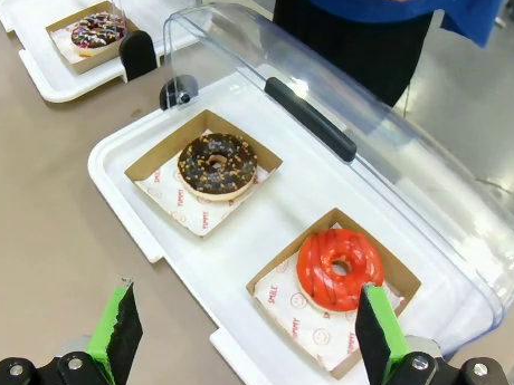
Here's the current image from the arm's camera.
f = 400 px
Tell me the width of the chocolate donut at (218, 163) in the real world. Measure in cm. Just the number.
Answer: 9.3
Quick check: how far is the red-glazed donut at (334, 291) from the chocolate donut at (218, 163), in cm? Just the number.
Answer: 20.1
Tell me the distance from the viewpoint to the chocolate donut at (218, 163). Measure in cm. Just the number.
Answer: 47.9
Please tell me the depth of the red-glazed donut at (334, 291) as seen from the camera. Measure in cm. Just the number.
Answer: 38.6
